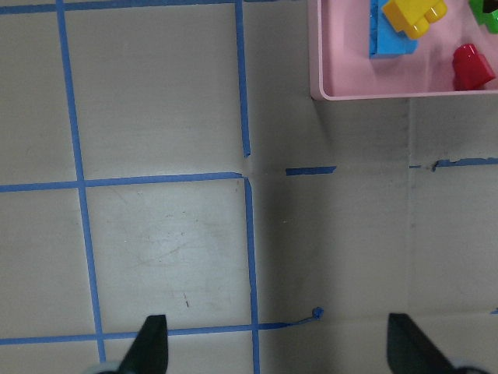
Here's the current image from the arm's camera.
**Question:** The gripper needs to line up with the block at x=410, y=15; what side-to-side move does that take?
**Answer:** 17.6 centimeters right

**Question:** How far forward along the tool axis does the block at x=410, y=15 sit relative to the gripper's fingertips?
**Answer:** 29.9 centimeters

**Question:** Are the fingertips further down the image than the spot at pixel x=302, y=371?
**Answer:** no

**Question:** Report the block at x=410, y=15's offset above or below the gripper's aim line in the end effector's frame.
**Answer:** 23.1 centimeters up

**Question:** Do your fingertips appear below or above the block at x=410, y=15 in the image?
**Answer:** below

